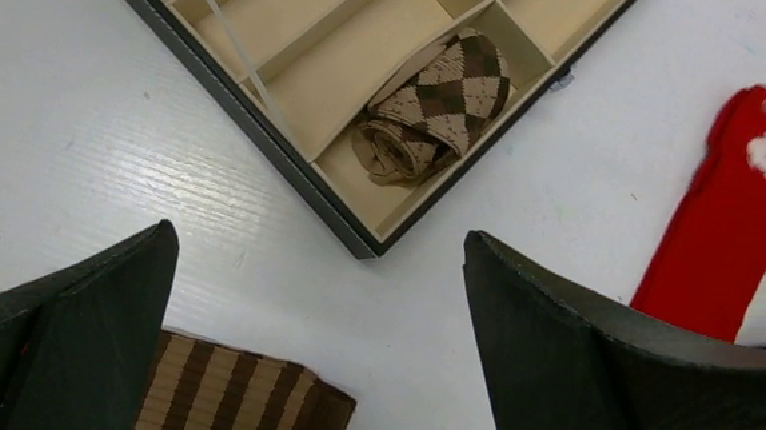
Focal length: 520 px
(1) During a right-to-left gripper sweep in the camera's view, is the red sock @ (705, 274) reached before or after the gripper's present spot?
Solution: Before.
(2) Which way, left or right, should a helper shove the red sock @ (705, 274), as seen by the camera, so the gap between it and the gripper grows?
Solution: Right.
